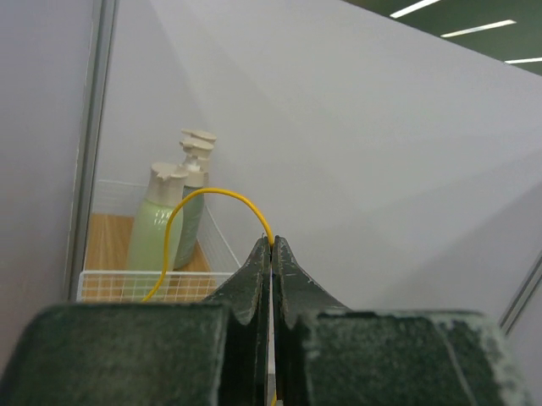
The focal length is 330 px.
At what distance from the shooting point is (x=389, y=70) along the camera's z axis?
0.725 m

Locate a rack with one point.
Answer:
[144, 286]

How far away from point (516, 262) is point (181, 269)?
36.49 inches

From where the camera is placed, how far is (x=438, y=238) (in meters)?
0.879

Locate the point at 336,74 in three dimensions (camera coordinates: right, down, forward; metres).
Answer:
(0.130, -0.281, 0.715)

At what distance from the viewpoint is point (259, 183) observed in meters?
0.777

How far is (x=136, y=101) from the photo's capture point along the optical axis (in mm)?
685

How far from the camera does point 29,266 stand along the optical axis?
58.8cm

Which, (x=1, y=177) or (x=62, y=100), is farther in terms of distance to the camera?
(x=62, y=100)

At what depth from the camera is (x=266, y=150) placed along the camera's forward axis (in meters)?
0.753

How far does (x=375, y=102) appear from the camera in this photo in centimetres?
74.5

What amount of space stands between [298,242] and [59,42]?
2.037 ft

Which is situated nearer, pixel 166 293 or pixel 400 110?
pixel 166 293

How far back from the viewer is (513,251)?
3.019ft

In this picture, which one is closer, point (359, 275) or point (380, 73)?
point (380, 73)

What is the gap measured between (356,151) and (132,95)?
1.651 feet

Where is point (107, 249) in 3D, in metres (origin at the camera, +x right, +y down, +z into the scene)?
(-0.273, 0.073, 0.532)

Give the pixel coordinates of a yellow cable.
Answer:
(223, 192)

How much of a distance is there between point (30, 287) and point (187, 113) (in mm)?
447
